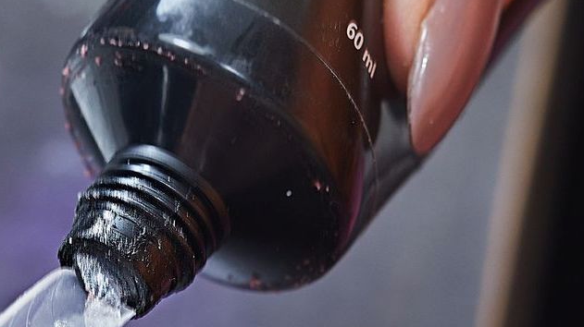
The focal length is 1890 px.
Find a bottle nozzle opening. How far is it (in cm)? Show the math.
Pixel: (143, 229)
Endpoints: (88, 291), (195, 174)
Apparent size = √((195 − 88)² + (291 − 174)²) = 159 px
Physical size ≈ 1.6 cm
Distance from the camera = focal length × physical size ÷ apparent size = 1890 × 1.6 ÷ 159 = 19.0 cm
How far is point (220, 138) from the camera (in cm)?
18.8
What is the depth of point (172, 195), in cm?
18.9
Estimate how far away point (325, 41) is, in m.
0.19
